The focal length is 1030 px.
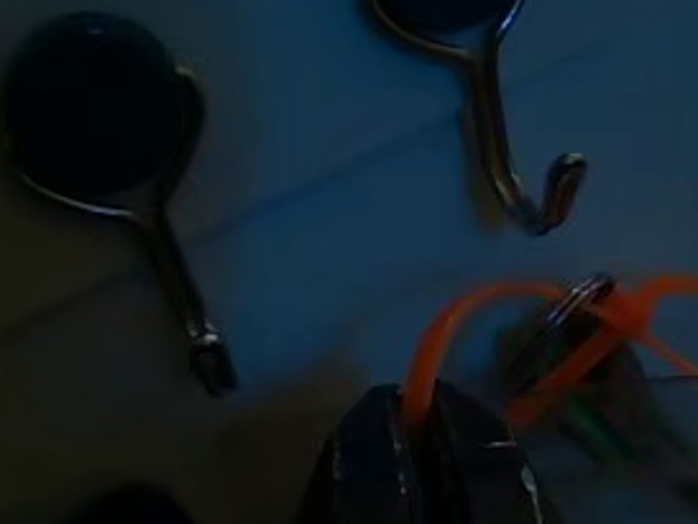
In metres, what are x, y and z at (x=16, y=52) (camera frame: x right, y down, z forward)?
(-0.035, -0.022, 0.108)

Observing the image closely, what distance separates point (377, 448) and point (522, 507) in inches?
0.55

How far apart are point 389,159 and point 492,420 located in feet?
0.129

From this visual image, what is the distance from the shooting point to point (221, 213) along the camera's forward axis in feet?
0.394

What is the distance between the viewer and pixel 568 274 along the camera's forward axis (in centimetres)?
13.1

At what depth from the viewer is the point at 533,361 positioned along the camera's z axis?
0.424 feet

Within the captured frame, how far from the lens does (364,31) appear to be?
0.119 meters

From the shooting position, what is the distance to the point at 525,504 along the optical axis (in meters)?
0.084

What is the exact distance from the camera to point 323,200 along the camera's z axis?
0.123 metres

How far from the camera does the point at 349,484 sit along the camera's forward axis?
0.280 feet

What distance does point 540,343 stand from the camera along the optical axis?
130 mm

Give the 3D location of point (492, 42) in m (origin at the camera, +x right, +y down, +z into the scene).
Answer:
(0.017, -0.025, 0.119)

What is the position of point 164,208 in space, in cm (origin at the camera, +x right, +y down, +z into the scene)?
(-2.0, -0.6, 11.4)

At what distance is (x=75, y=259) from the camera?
0.379 ft
